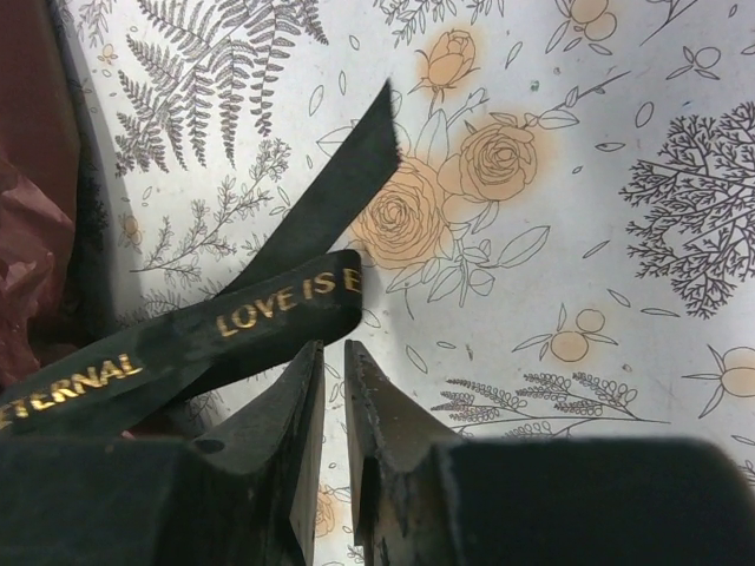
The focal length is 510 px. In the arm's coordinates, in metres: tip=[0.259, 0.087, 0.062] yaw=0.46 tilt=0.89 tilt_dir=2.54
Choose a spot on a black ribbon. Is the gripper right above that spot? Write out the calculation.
Black ribbon: at (208, 344)
Going straight down, the gripper lands at: (411, 319)
Error right in the image: about -0.075 m
Error up in the image: about -0.011 m
Image right, in the arm's axes = (cos(yaw), sin(yaw)) = (cos(0.46), sin(0.46)) = (0.896, 0.444)
Image up, in the arm's axes = (-sin(yaw), cos(yaw)) = (-0.444, 0.896)
Move = error right * image right + error up * image up = -0.075 * (0.896, 0.444) + (-0.011) * (-0.444, 0.896) = (-0.062, -0.043) m
New position = tip + move = (0.259, 0.087) + (-0.062, -0.043) = (0.197, 0.044) m
Length of the move = sqrt((-0.062)^2 + (-0.043)^2) = 0.075 m
Lined up (within 0.02 m)? 0.075 >= 0.02, so no
